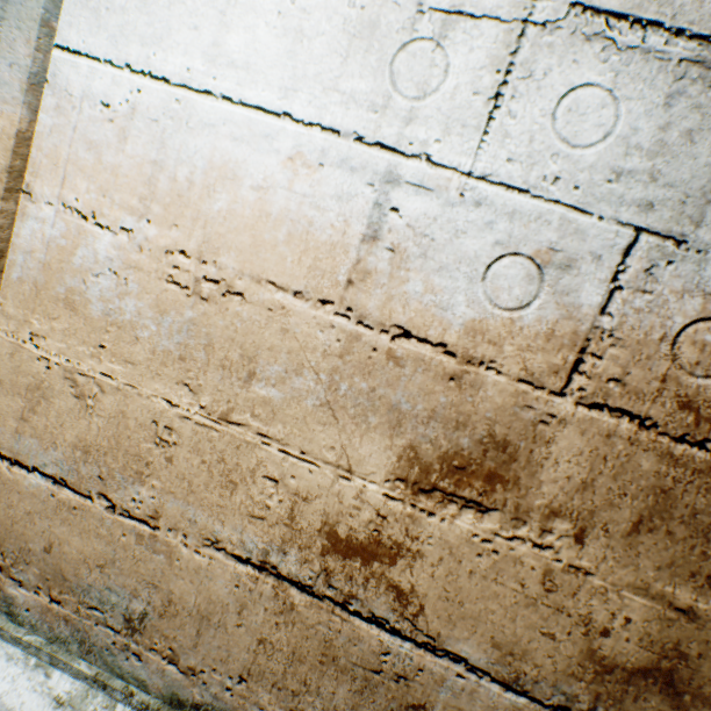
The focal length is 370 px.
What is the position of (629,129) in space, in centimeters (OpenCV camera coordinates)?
(50, -41, 69)

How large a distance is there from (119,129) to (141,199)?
0.16 meters

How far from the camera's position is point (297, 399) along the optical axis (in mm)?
825

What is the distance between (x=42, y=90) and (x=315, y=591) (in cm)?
131

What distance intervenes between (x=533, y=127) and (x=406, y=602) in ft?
3.34

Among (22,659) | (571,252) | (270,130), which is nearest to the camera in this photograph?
(571,252)

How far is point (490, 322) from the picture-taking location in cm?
75

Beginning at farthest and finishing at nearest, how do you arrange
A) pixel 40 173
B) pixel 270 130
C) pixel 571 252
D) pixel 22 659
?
pixel 22 659 > pixel 40 173 > pixel 270 130 > pixel 571 252

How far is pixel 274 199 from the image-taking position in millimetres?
791

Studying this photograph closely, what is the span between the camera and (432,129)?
0.73 meters

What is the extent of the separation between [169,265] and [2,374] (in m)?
0.54

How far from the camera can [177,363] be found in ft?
2.82

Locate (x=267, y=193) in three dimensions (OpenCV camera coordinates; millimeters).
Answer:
(-188, -346, 793)

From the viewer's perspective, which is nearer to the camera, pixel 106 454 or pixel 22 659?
pixel 106 454

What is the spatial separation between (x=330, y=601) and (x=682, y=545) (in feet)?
2.42

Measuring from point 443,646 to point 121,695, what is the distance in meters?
0.83

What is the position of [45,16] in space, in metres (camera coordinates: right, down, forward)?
(-0.67, -0.73, 0.80)

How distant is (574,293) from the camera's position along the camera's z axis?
2.38 ft

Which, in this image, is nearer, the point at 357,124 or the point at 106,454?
the point at 357,124

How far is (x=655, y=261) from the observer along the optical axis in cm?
70

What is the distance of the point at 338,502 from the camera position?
2.73ft

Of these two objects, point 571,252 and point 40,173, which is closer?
point 571,252

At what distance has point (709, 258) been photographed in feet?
2.25
